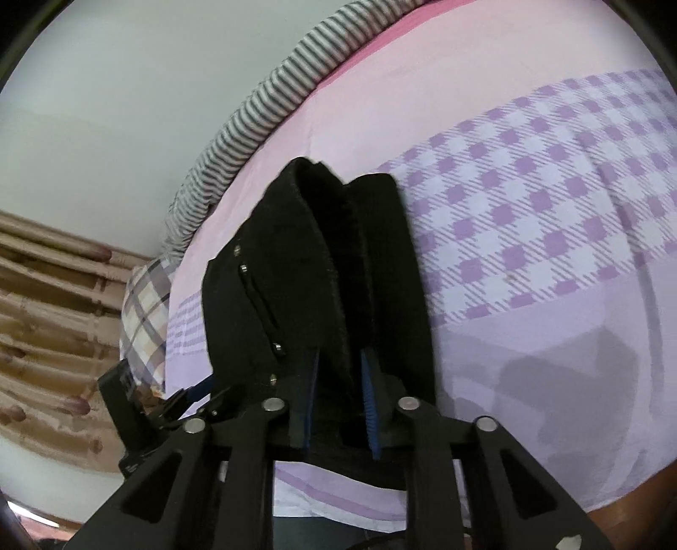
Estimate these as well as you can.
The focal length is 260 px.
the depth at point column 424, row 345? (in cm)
Looks like 13.1 cm.
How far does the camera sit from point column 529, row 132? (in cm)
About 11.1 cm.
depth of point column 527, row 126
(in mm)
112 mm or so.
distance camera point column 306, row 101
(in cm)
I'd say 37.8 cm.
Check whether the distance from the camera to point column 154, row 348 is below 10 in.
Nope.
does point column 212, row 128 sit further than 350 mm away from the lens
Yep.
